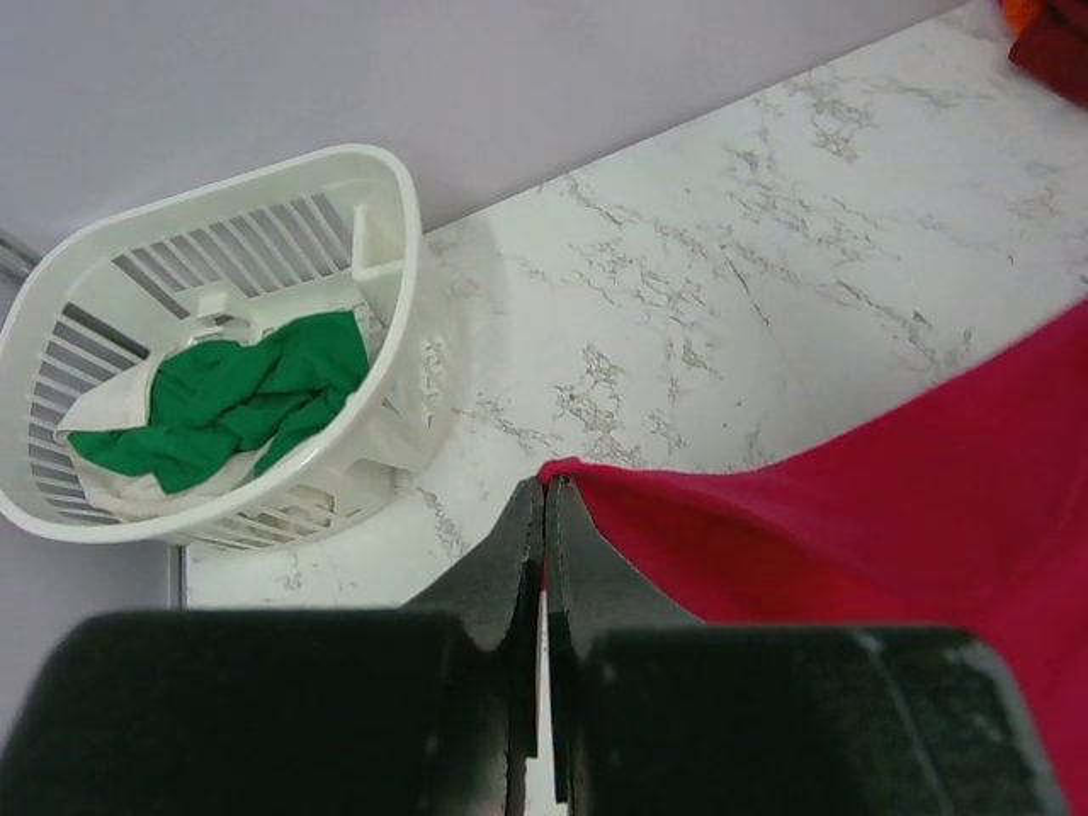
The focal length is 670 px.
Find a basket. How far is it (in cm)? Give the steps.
Location: (311, 233)
Edges: (161, 202), (269, 546)
Apparent span = sqrt((269 - 161)^2 + (546 - 202)^2) = 361 px
Physical span: about 33.9 cm
Depth = focal length * physical span / apparent span = 670 * 33.9 / 361 = 62.9 cm
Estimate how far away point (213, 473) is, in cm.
55.1
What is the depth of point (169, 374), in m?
0.615
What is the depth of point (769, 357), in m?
0.569
